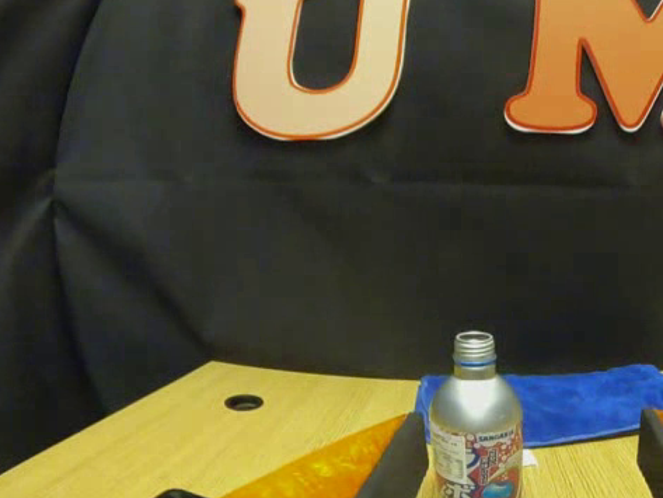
Question: Measure how far pixel (x=212, y=307) and pixel (x=513, y=11) are from each other. (in centimetres)
Answer: 65.0 centimeters

Question: How far off is pixel (x=443, y=184) from whoever took this picture (centimetres)?
Answer: It's about 55.2 centimeters away.

Question: What distance separates pixel (x=565, y=449) from the camera (centimetres)?
Answer: The depth is 36.6 centimeters.

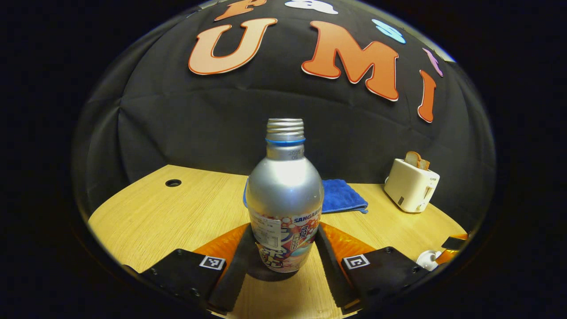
Question: Measure how far pixel (x=176, y=203) and pixel (x=191, y=154) are from each other. (in centimetres)
Answer: 22.7 centimeters

Question: How far off is pixel (x=296, y=122) from whoever took this picture (centimetres)?
Answer: It's about 8.9 centimeters away.

Question: What distance separates pixel (x=201, y=229) from the camera (centimetres)?
Answer: The depth is 20.4 centimeters.

